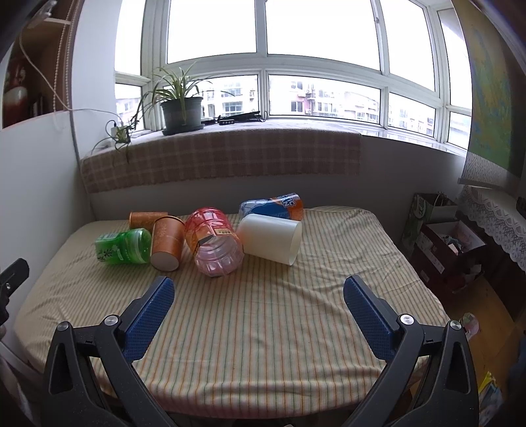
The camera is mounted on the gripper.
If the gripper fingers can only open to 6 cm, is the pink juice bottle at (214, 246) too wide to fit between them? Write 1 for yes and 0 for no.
1

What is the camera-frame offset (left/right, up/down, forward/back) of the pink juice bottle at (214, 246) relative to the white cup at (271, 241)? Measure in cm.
Left by 8.3 cm; down by 0.5 cm; back by 2.4 cm

